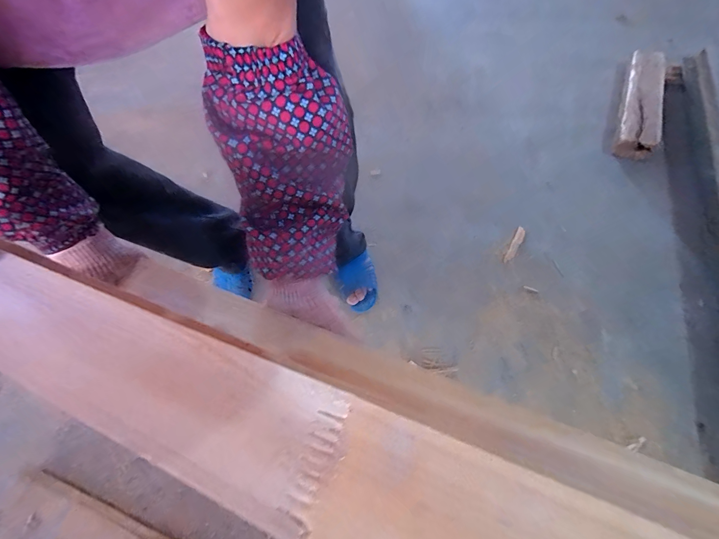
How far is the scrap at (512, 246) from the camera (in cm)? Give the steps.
Edges: (523, 228), (505, 263)
Physical span ≈ 8.8 cm
Span in the image = sqrt((523 - 505)^2 + (263 - 228)^2) = 39 px
Focal length ≈ 320 px
Depth = focal length * physical span / span in the image = 320 * 8.8 / 39 = 72.2 cm
